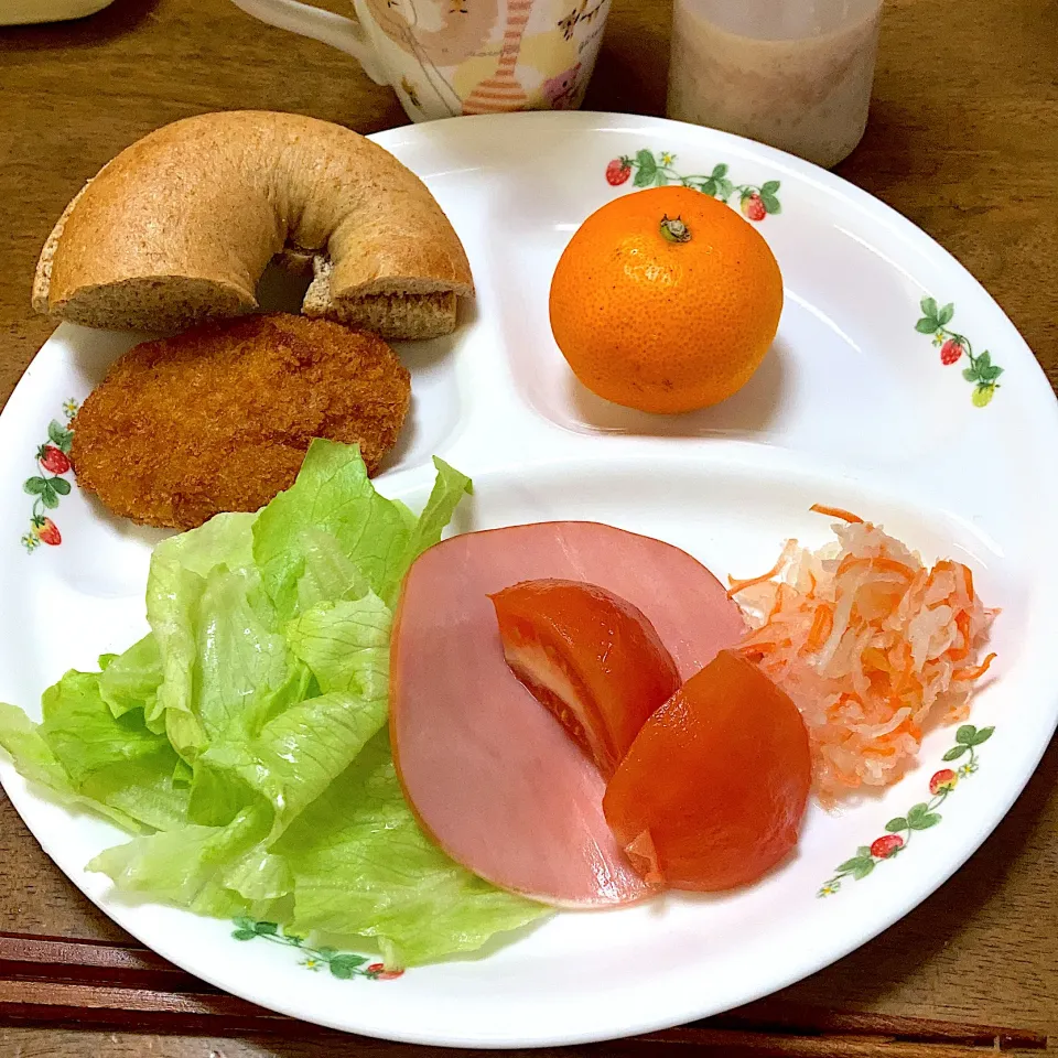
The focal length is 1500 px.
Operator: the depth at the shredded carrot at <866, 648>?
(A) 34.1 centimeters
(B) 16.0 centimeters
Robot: (A) 34.1 centimeters
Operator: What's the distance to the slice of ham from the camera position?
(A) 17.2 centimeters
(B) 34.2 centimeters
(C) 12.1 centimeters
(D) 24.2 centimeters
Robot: (B) 34.2 centimeters
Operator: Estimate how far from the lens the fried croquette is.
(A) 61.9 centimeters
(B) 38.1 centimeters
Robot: (B) 38.1 centimeters
